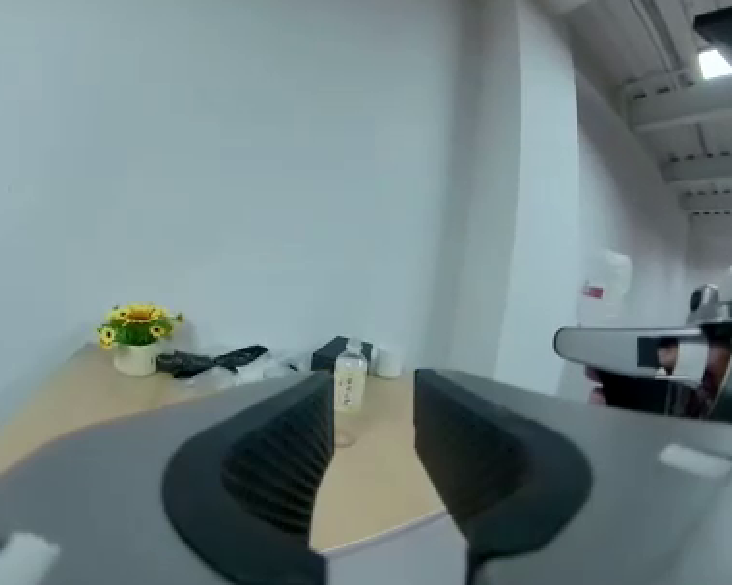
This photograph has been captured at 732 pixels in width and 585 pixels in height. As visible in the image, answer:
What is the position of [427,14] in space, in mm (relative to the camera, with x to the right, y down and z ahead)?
(274, -1215, 901)

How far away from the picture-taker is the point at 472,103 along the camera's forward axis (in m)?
1.08

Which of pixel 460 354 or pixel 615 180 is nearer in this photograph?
pixel 460 354

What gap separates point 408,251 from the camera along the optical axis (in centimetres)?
106.9

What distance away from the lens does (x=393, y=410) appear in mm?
744

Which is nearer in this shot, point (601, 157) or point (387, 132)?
point (387, 132)

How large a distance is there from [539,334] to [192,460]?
4.403 feet

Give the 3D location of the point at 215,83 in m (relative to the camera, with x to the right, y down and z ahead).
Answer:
(-0.467, -0.605, 0.673)

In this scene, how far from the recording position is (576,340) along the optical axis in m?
0.18

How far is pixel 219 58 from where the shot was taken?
2.146 feet

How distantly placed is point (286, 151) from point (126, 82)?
0.54 metres

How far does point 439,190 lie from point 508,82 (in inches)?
23.53

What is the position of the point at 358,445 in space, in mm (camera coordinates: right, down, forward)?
(-17, 316, 586)

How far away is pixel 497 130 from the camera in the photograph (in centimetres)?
103.2

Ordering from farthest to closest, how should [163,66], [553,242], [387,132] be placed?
[553,242] > [387,132] > [163,66]

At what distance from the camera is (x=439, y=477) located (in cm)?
10.7

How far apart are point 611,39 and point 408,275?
2.33m

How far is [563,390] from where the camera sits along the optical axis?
138.0 centimetres

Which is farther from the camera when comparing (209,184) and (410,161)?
(410,161)

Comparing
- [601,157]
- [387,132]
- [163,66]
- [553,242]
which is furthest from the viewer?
[601,157]

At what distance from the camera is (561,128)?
1037mm

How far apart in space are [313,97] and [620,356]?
100.4cm

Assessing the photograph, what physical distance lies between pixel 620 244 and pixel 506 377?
1832mm
